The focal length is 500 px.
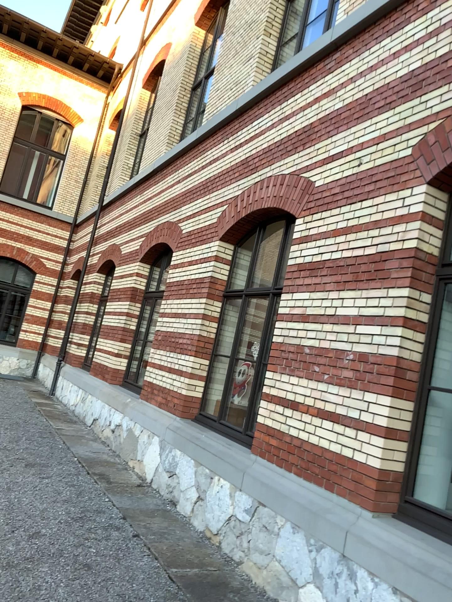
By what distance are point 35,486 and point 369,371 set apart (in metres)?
3.52

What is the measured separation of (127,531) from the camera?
4484mm

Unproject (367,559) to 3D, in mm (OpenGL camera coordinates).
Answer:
(894, -1670, -3135)

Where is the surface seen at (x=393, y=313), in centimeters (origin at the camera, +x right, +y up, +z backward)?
(124, -13, -367)

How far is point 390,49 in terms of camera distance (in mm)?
4324

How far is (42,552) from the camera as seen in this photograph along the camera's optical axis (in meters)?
3.77

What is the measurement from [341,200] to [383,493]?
2.45 meters

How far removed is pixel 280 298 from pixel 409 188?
5.43ft

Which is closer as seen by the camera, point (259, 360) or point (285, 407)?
point (285, 407)

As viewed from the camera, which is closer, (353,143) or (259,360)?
(353,143)

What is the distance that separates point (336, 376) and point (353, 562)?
51.4 inches

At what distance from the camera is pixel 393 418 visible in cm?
341

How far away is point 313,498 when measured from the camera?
374 centimetres

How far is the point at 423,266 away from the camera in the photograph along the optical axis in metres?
3.51

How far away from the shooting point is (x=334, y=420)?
383cm

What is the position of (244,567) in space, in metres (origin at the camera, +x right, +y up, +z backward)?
(0.16, -2.25, -4.11)

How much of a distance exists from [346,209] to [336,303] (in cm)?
85

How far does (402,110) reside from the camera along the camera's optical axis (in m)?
3.99

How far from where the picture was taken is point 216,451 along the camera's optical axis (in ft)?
16.4

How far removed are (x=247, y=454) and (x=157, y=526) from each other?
3.56 feet
